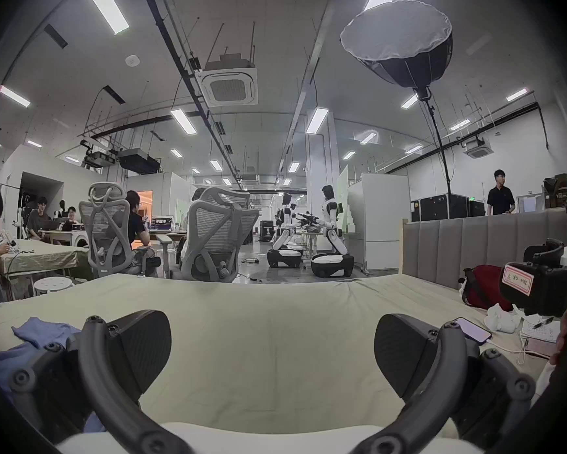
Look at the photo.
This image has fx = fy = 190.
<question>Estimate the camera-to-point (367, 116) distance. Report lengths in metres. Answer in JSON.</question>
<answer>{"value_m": 5.72}</answer>
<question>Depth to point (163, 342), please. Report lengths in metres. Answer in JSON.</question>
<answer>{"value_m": 0.08}</answer>
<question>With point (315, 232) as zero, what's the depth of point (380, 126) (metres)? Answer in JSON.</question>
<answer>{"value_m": 2.60}</answer>
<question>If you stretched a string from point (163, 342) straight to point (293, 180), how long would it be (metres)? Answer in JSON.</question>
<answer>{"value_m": 8.09}</answer>
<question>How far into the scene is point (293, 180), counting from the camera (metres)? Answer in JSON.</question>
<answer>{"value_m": 7.88}</answer>
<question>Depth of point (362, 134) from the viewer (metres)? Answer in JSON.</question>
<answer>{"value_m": 6.49}</answer>
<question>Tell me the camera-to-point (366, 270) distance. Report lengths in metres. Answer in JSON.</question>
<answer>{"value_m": 2.94}</answer>
